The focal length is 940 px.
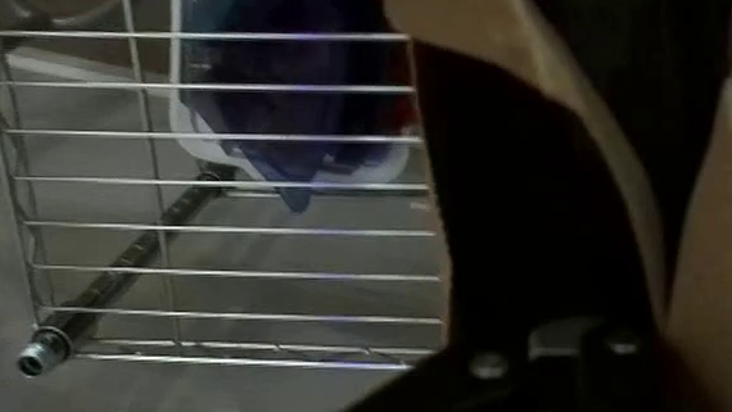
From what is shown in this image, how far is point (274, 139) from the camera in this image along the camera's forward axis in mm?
741

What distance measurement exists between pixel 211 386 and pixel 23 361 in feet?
0.872

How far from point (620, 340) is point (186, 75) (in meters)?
0.676

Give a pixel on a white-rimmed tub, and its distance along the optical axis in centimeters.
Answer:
(176, 57), 76.8 centimeters

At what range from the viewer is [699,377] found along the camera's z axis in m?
0.129

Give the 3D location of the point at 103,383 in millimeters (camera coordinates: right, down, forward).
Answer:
(-228, 156, 857)

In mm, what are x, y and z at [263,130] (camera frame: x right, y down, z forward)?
(-78, -59, 748)

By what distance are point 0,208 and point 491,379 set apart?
1127 mm

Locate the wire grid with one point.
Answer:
(225, 352)

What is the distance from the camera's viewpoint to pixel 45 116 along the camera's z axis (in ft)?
4.800

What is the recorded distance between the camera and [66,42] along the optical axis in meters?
1.649

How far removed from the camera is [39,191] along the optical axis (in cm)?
120.0

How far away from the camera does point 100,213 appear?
117.3 centimetres

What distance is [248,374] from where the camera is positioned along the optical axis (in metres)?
0.897

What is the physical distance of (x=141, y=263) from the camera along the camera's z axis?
775 millimetres

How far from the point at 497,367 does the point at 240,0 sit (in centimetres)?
62.5
